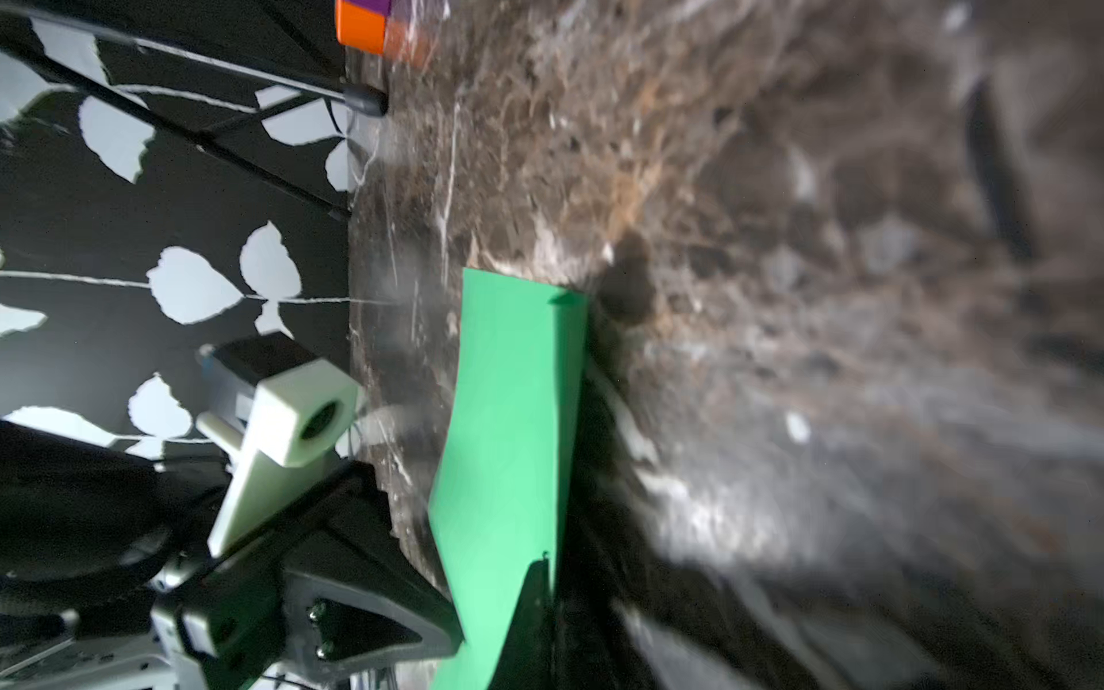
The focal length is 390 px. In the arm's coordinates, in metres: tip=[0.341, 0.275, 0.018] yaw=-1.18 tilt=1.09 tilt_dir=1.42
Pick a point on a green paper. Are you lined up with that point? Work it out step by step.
Green paper: at (507, 417)
Spot straight below the gripper: (572, 566)
Offset right in the picture ≈ -0.033 m
Offset up in the picture ≈ 0.032 m
Picture right, in the arm's axes = (cos(yaw), sin(yaw)) = (cos(-1.18), sin(-1.18)) = (0.381, -0.925)
Picture up, in the arm's axes = (-sin(yaw), cos(yaw)) = (0.925, 0.381)
Move = offset right · picture right + offset up · picture up = -0.033 · (0.381, -0.925) + 0.032 · (0.925, 0.381) = (0.017, 0.043) m
Target = tip + move = (0.341, 0.275) + (0.017, 0.043) = (0.358, 0.318) m
Distance to move = √(0.017² + 0.043²) = 0.046 m
Lined up (within 0.02 m)? 0.046 ≥ 0.02, so no
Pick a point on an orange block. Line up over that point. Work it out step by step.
Orange block: at (364, 27)
Spot straight below the gripper: (572, 566)
Offset right in the picture ≈ -0.210 m
Offset up in the picture ≈ 0.263 m
Picture right, in the arm's axes = (cos(yaw), sin(yaw)) = (cos(-1.18), sin(-1.18)) = (0.381, -0.925)
Picture up, in the arm's axes = (-sin(yaw), cos(yaw)) = (0.925, 0.381)
Move = offset right · picture right + offset up · picture up = -0.210 · (0.381, -0.925) + 0.263 · (0.925, 0.381) = (0.163, 0.294) m
Target = tip + move = (0.341, 0.275) + (0.163, 0.294) = (0.504, 0.569) m
Distance to move = √(0.163² + 0.294²) = 0.336 m
Lined up before moving (within 0.02 m)? 0.336 ≥ 0.02, so no
